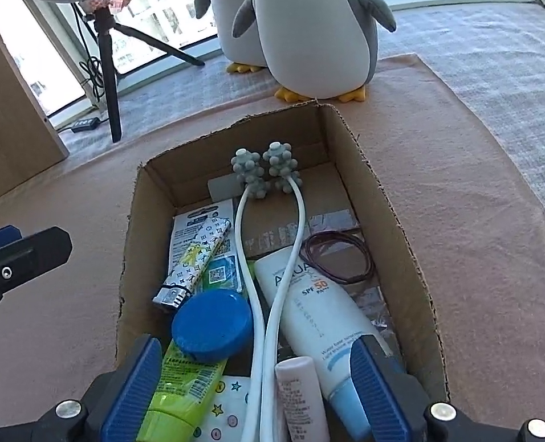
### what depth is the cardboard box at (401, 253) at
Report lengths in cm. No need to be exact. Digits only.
18

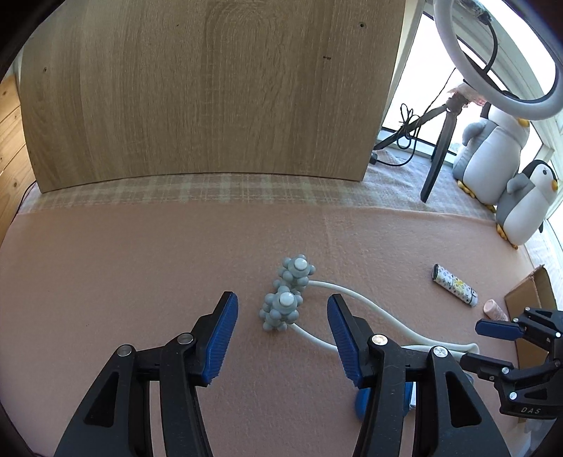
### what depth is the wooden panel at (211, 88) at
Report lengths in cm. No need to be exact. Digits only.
17

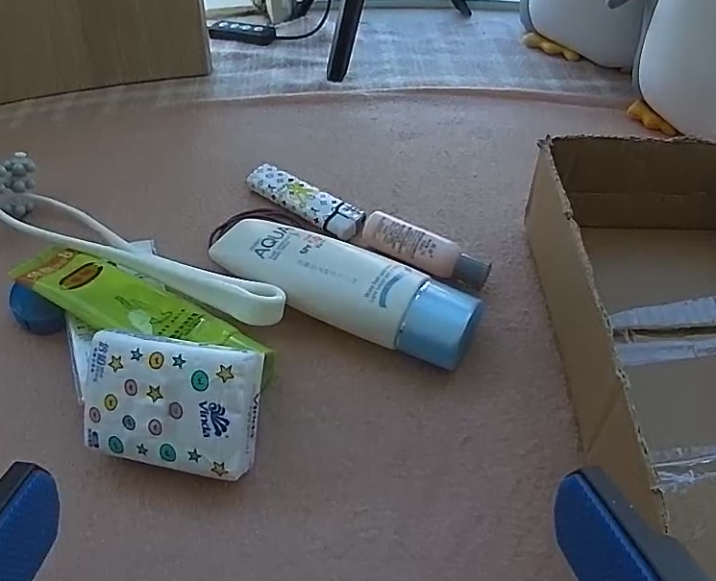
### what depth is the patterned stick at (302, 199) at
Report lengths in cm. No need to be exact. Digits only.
36

